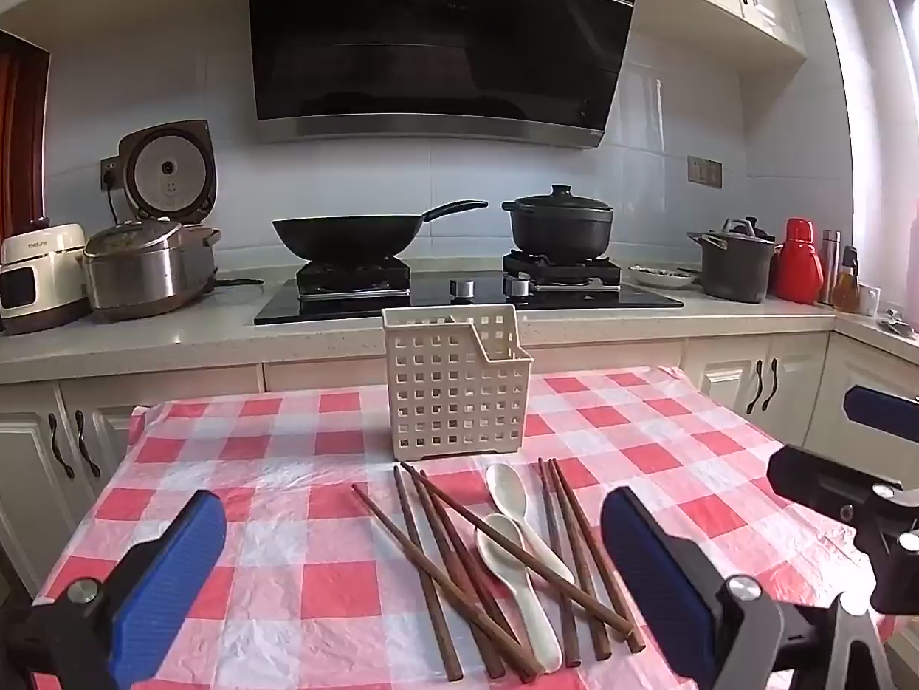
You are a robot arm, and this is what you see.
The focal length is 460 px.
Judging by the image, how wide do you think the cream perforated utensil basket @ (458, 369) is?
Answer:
142 millimeters
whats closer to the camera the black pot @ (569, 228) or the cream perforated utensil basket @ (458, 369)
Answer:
The cream perforated utensil basket
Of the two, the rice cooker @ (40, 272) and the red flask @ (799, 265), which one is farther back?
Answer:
The red flask
